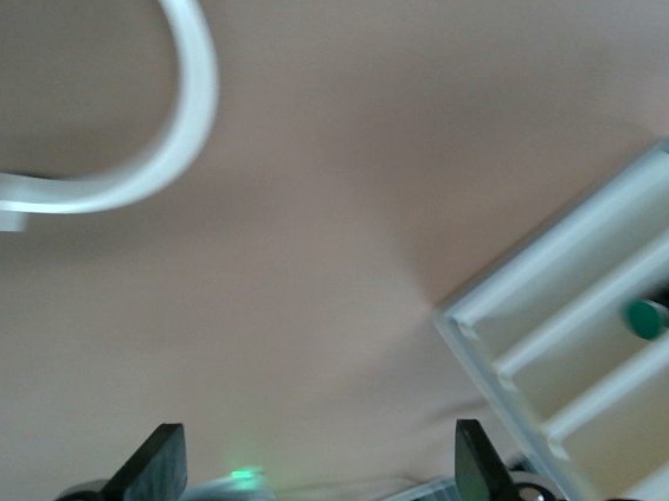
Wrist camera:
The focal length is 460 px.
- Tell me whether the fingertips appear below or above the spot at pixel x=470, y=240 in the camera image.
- The fingertips appear below the spot at pixel x=470, y=240 in the camera image.
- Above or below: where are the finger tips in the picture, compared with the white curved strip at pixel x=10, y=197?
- In the picture, the finger tips are below the white curved strip at pixel x=10, y=197.
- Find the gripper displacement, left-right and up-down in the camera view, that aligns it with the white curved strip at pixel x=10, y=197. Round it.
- 7 inches to the left and 3 inches up.
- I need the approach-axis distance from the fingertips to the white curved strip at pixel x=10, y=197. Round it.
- Close to 4 inches.
